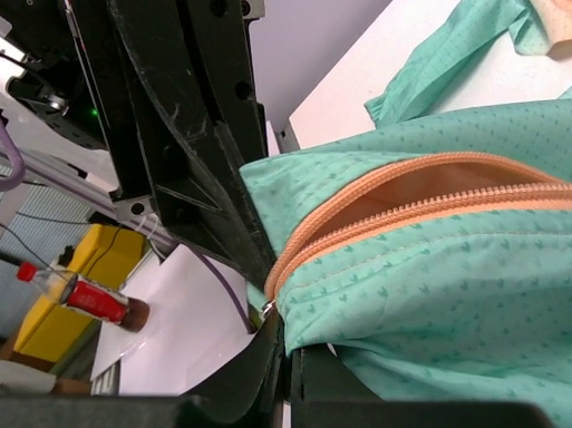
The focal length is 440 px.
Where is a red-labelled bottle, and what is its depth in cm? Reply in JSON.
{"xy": [71, 291], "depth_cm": 75.5}
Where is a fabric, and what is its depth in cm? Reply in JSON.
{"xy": [467, 273], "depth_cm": 11.8}
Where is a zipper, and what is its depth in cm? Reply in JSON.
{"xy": [309, 249], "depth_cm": 12.8}
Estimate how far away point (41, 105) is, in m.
0.291
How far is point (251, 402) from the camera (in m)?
0.071
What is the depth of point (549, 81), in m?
0.383
